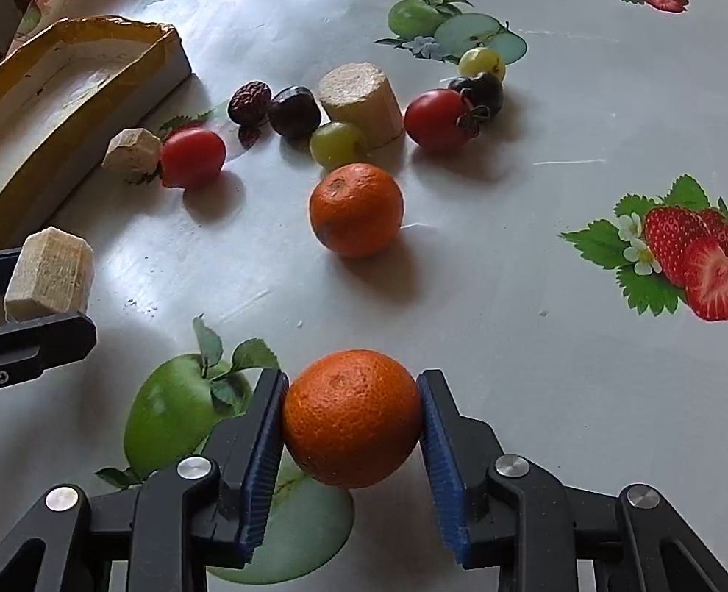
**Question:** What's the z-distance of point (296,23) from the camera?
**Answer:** Looks like 10.4 inches.

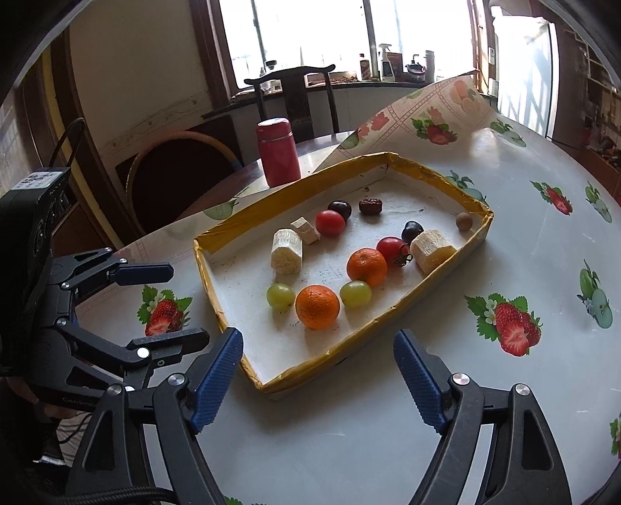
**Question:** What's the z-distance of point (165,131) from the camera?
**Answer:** Looks like 37.6 inches.

